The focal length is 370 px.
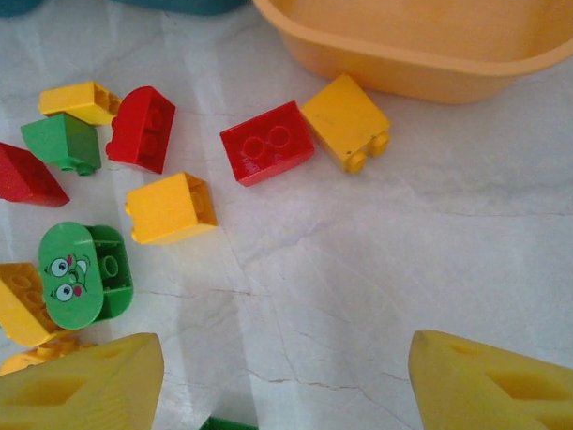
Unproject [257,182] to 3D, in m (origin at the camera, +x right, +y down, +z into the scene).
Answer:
(-0.018, -0.020, 0.227)

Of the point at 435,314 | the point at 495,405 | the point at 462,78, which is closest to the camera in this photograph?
the point at 495,405

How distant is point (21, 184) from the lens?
0.223m

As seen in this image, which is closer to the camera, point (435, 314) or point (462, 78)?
point (462, 78)

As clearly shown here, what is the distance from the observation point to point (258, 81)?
0.778 feet

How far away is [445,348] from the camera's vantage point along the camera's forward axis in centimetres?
7.9

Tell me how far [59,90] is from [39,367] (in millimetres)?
209

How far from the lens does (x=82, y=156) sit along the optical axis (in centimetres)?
23.3

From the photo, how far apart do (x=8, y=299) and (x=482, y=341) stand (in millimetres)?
275

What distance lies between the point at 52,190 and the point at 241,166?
136mm

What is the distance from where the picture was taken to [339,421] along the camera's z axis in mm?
210

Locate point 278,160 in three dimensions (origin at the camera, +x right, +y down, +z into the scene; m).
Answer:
(-0.004, -0.031, 0.205)

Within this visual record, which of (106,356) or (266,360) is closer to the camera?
(106,356)

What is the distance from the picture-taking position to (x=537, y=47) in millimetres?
199

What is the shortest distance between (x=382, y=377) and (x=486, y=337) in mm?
61

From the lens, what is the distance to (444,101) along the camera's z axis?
20.7 centimetres

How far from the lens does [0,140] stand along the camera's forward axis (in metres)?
0.266

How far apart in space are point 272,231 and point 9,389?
169 mm

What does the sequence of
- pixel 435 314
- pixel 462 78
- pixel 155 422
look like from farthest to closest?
pixel 155 422, pixel 435 314, pixel 462 78

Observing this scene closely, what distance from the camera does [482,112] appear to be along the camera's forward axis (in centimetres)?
21.3

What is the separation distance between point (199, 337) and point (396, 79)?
0.613 feet

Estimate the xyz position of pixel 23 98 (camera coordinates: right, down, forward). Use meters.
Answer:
(-0.195, -0.087, 0.267)
